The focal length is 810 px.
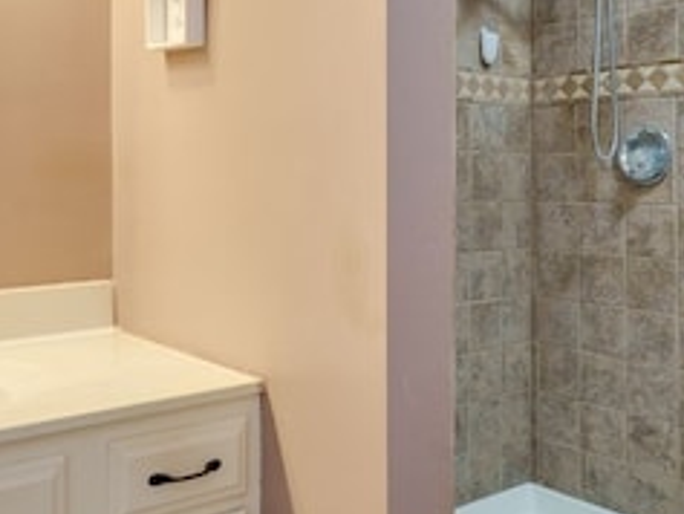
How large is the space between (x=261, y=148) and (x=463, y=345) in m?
1.42

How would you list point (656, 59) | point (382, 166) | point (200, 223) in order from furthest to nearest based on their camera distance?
1. point (656, 59)
2. point (200, 223)
3. point (382, 166)

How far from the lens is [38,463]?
1.12m

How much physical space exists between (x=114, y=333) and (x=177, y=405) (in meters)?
0.49

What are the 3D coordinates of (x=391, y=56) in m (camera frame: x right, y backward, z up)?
(0.07, -1.09, 0.28)

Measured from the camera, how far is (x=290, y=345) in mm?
1307

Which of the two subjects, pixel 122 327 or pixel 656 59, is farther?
pixel 656 59

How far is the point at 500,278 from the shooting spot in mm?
2663

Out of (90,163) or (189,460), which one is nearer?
(189,460)

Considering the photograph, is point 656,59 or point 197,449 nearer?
point 197,449

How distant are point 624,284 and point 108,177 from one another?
5.24 ft

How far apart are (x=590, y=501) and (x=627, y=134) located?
1145mm

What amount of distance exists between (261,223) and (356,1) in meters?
0.41

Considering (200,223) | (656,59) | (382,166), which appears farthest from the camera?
(656,59)

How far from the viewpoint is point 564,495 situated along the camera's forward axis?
276 cm

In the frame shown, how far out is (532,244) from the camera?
275 centimetres

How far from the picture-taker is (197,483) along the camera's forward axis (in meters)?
1.30

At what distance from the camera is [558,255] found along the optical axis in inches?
106

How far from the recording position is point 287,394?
1.33m

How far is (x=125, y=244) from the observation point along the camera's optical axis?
5.53ft

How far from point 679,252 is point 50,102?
5.80 ft

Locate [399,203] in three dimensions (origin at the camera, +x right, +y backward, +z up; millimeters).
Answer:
(76, -1134, 79)

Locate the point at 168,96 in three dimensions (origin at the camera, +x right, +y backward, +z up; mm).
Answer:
(-341, -1522, 315)
